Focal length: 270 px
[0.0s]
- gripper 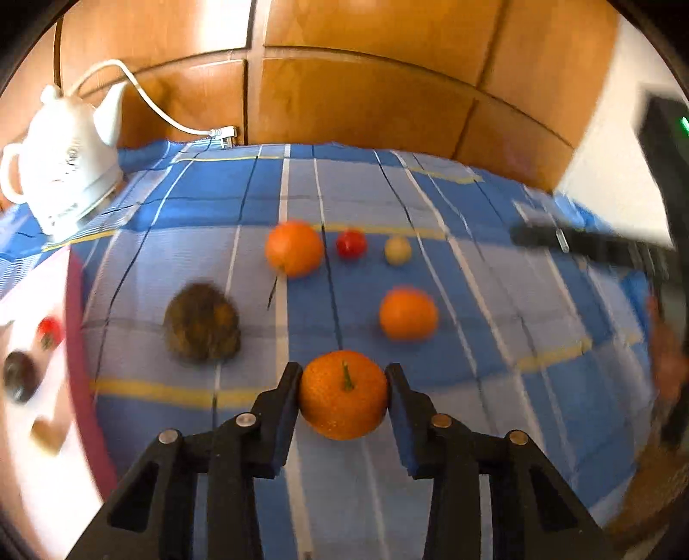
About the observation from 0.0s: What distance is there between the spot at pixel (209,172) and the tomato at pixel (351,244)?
218 mm
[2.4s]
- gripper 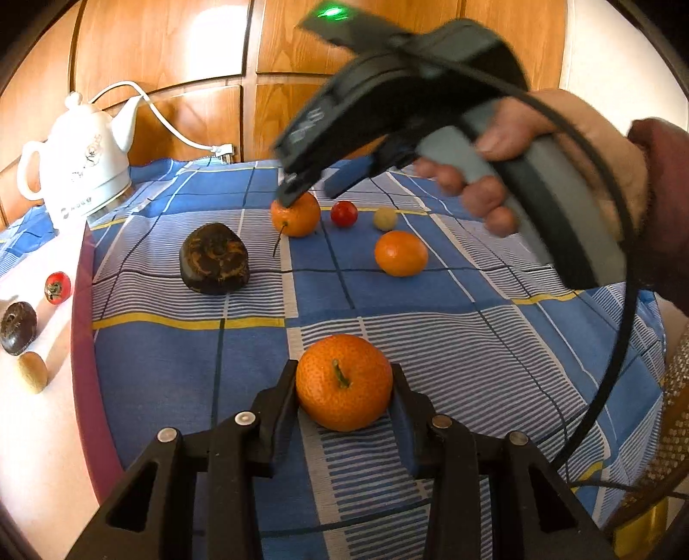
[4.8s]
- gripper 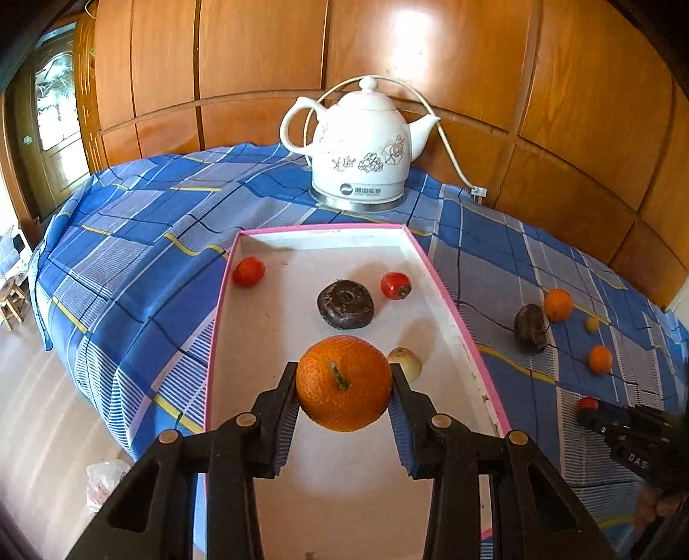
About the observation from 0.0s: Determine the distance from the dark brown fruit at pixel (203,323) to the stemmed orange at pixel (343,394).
91 mm
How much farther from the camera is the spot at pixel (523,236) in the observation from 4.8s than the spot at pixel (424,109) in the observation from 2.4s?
307 mm
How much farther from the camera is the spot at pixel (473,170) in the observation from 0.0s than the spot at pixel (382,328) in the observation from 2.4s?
276 mm
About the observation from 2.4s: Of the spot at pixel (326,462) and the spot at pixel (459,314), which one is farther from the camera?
The spot at pixel (459,314)
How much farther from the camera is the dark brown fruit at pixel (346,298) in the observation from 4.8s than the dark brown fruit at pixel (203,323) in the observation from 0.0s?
79 mm
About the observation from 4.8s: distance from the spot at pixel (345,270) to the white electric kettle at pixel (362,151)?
166 mm
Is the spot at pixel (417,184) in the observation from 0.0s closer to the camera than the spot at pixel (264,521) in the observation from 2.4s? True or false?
False
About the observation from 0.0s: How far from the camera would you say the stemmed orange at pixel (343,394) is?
92 mm
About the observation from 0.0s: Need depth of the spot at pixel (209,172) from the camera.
273 mm
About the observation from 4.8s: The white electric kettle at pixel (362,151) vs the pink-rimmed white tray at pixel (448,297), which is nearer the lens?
The pink-rimmed white tray
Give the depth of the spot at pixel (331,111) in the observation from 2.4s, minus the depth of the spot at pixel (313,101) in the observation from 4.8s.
-211 mm
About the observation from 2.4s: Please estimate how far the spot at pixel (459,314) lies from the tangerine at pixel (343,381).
115 mm
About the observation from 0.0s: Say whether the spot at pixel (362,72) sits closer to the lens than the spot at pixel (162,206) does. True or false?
False
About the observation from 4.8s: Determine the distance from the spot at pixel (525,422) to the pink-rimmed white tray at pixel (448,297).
131 mm
